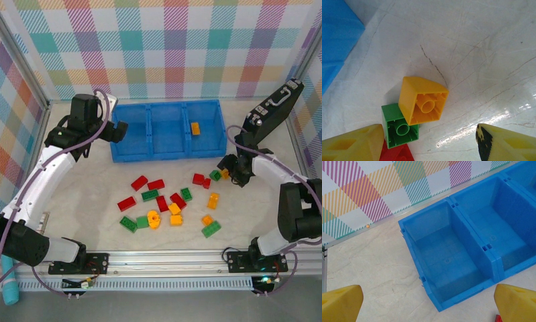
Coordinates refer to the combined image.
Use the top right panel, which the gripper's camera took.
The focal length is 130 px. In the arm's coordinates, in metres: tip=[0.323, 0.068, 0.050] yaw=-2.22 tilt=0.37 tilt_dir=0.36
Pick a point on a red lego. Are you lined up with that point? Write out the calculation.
Red lego: pixel (394, 154)
Spot straight below the gripper: (439, 111)
Offset right in the picture ~ -0.050 m
Offset up in the picture ~ -0.058 m
Picture right, in the arm's axes = (cos(yaw), sin(yaw)) = (cos(-2.22), sin(-2.22)) = (-0.605, -0.797)
Picture up, in the arm's axes = (-sin(yaw), cos(yaw)) = (0.797, -0.605)
Move = offset right * picture right + offset up * picture up = -0.050 * (-0.605, -0.797) + (-0.058) * (0.797, -0.605) = (-0.016, 0.075) m
New position = tip + move = (0.323, 0.068) + (-0.016, 0.075) = (0.307, 0.143) m
Distance to move = sqrt((-0.016)**2 + 0.075**2) = 0.077 m
Lined up (within 0.02 m)? 0.077 >= 0.02, so no
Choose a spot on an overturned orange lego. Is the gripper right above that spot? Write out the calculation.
Overturned orange lego: pixel (422, 100)
Spot straight below the gripper: (439, 111)
Offset right in the picture ~ -0.011 m
Offset up in the picture ~ 0.016 m
Picture right, in the arm's axes = (cos(yaw), sin(yaw)) = (cos(-2.22), sin(-2.22)) = (-0.605, -0.797)
Picture up, in the arm's axes = (-sin(yaw), cos(yaw)) = (0.797, -0.605)
Move = offset right * picture right + offset up * picture up = -0.011 * (-0.605, -0.797) + 0.016 * (0.797, -0.605) = (0.019, -0.001) m
New position = tip + move = (0.323, 0.068) + (0.019, -0.001) = (0.342, 0.067) m
Distance to move = sqrt(0.019**2 + (-0.001)**2) = 0.019 m
Lined up (within 0.02 m)? 0.019 < 0.02, so yes
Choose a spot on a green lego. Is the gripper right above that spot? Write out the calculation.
Green lego: pixel (400, 125)
Spot straight below the gripper: (439, 111)
Offset right in the picture ~ -0.034 m
Offset up in the picture ~ -0.015 m
Picture right, in the arm's axes = (cos(yaw), sin(yaw)) = (cos(-2.22), sin(-2.22)) = (-0.605, -0.797)
Picture up, in the arm's axes = (-sin(yaw), cos(yaw)) = (0.797, -0.605)
Move = offset right * picture right + offset up * picture up = -0.034 * (-0.605, -0.797) + (-0.015) * (0.797, -0.605) = (0.009, 0.036) m
New position = tip + move = (0.323, 0.068) + (0.009, 0.036) = (0.332, 0.104) m
Distance to move = sqrt(0.009**2 + 0.036**2) = 0.037 m
Lined up (within 0.02 m)? 0.037 >= 0.02, so no
